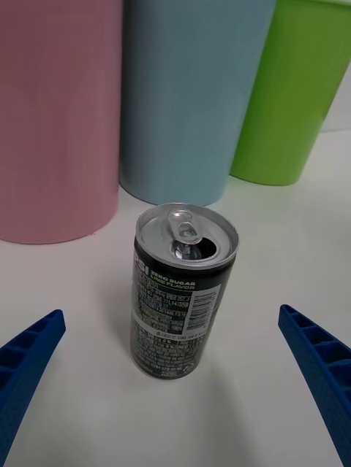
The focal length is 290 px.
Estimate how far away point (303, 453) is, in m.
0.158
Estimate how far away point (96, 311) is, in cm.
22.5
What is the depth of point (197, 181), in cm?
34.0
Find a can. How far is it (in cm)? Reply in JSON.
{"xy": [180, 292], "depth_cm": 13.5}
